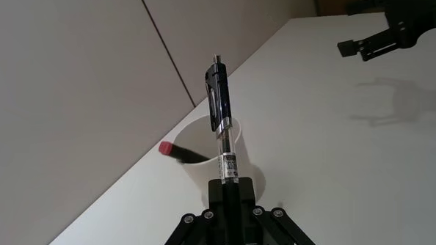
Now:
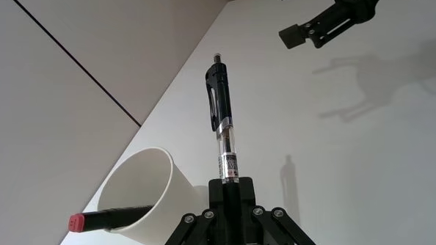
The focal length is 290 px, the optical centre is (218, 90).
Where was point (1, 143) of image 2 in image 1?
[93, 87]
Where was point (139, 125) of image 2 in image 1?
[194, 106]
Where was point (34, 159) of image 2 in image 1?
[112, 108]
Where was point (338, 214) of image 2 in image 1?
[367, 203]
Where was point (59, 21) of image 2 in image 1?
[156, 2]
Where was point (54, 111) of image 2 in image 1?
[135, 74]
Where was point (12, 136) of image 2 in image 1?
[101, 84]
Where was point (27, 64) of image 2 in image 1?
[126, 30]
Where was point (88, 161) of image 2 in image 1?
[148, 123]
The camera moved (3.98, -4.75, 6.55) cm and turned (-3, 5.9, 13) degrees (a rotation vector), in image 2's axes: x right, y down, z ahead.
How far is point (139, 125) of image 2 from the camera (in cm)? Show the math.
Same point in image 1: (194, 106)
Lens distortion: small
Without the rotation = (194, 106) rotated by (3, -5.9, -13) degrees = (166, 99)
Parallax in x = 166 - 139 = 27 px
Pixels from centre = 166 - 218 = -52 px
Depth = (focal length × move right - pixels from centre × move ahead) / parallax = (290 × 3.98 - (-52) × 6.55) / 27 = (1154.2 - (-340.6)) / 27 = 1494.8 / 27 = 55.4 cm
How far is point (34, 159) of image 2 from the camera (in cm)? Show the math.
Same point in image 1: (112, 108)
Lens distortion: small
Without the rotation = (112, 108) rotated by (3, -5.9, -13) degrees = (83, 121)
Parallax in x = 83 - 34 = 49 px
Pixels from centre = 83 - 218 = -135 px
Depth = (focal length × move right - pixels from centre × move ahead) / parallax = (290 × 3.98 - (-135) × 6.55) / 49 = (1154.2 - (-884.25)) / 49 = 2038.45 / 49 = 41.6 cm
